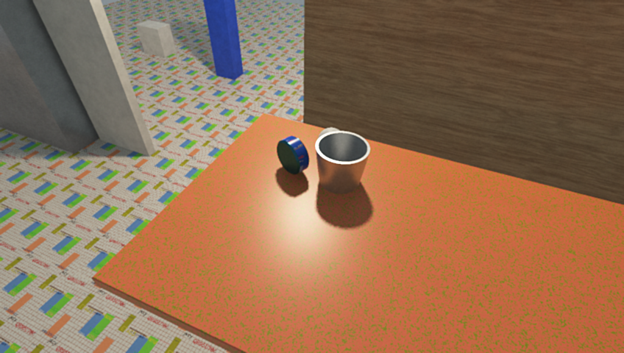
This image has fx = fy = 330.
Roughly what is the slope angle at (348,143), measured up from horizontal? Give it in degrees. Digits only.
84
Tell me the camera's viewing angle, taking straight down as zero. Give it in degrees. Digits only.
48
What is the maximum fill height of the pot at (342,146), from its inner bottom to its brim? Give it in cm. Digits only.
9.2
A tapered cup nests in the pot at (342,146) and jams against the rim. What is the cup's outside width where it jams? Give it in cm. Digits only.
10.5
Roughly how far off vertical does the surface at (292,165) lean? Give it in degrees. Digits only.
0
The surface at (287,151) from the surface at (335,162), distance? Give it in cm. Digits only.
12.9
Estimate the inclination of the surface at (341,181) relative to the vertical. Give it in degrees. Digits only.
7
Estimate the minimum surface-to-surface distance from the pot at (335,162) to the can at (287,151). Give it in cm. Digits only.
1.8
